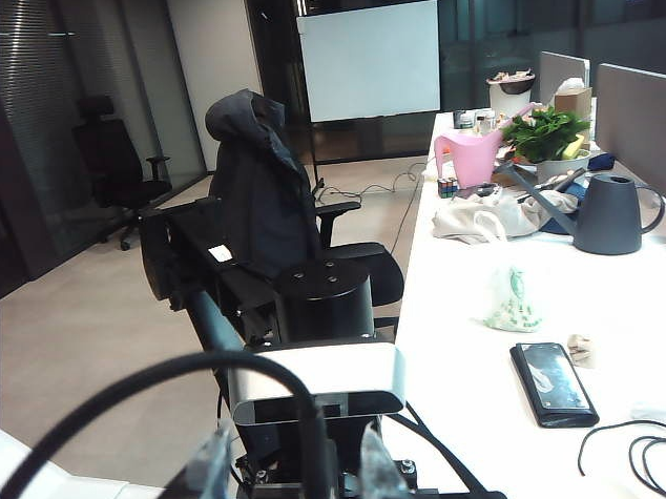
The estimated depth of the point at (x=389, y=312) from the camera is 2.30 m.
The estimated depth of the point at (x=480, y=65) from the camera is 4.29 m.
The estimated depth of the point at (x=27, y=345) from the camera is 2.72 m.
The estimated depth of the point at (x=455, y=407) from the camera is 0.71 m.
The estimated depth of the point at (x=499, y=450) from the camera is 0.63 m.
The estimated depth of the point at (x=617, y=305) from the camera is 0.91 m.
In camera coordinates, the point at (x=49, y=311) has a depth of 3.10 m.
